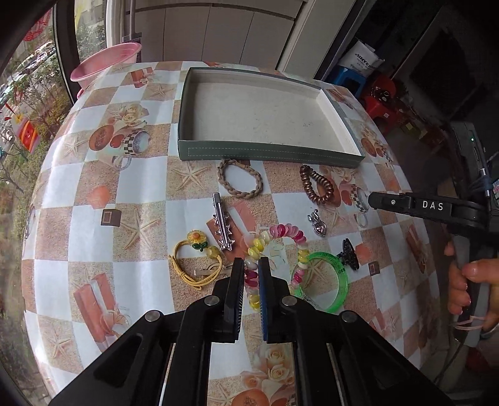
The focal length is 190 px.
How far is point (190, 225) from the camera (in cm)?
19.8
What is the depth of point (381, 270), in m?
0.237
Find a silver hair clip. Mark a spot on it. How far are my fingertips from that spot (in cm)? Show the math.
Where the fingertips would meet: at (251, 263), depth ≈ 13.1 cm
Silver hair clip: at (220, 217), depth ≈ 20.2 cm
Ahead = object depth - fingertip depth = 20.2 - 13.1 = 7.1 cm
Right of the fingertips ≈ -3.2 cm
Down from the fingertips ≈ -3.0 cm
Total distance = sqrt(ahead^2 + right^2 + down^2) = sqrt(7.1^2 + (-3.2)^2 + (-3.0)^2) = 8.3 cm
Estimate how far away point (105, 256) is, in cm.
15.5
